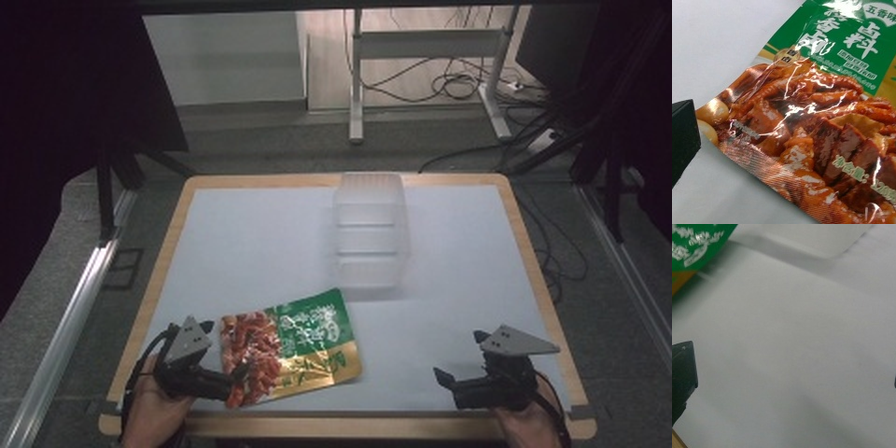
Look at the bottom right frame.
Quick one: depth of the spot at (710, 403)? In cm, please. Digits only.
Answer:
15.1
Between the spot at (680, 267) and the spot at (762, 428), what's closest to the camera?
Answer:
spot at (762, 428)
which is nearer, the spot at (822, 310) or the spot at (716, 368)
Answer:
spot at (716, 368)
In three-dimensional space, how far apart are the spot at (710, 403) and the spot at (888, 293)? In cm, please. Digits only.
Answer:
19.7
dist the spot at (762, 428) to the spot at (680, 267)? In cm, please. Digits only.
Answer:
19.6
Would the spot at (888, 293) be more than 10 centimetres from the camera in this shot? Reply YES or NO.
Answer:
YES
How far is the spot at (754, 313) from me, looking through this camera? In cm, please. Digits only.
Answer:
20.0
